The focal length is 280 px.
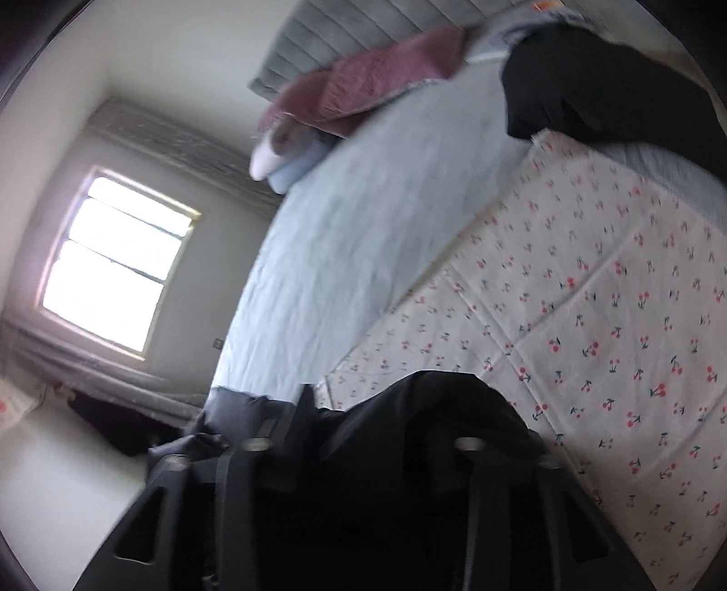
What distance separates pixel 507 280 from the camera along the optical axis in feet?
0.97

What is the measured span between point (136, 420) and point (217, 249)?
1.52 m

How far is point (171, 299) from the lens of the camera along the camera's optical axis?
186.4cm

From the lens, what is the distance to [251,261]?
2.20 meters

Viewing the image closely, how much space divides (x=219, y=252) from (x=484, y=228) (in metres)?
2.23

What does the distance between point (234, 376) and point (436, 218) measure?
930mm

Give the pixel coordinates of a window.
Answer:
[113, 273]

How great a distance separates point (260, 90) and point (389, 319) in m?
1.75

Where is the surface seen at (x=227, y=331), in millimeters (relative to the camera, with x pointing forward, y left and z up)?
(2137, 1156, -125)

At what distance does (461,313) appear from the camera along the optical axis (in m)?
0.34

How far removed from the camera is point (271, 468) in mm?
66

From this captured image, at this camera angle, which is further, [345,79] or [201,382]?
[201,382]

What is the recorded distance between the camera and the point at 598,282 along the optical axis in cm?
20.7

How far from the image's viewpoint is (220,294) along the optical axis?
82.22 inches

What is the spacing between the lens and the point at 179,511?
4.3cm

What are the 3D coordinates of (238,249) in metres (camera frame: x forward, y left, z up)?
(2.135, 1.071, 0.560)

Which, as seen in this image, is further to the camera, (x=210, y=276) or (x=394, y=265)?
(x=210, y=276)

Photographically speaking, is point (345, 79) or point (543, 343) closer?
point (543, 343)
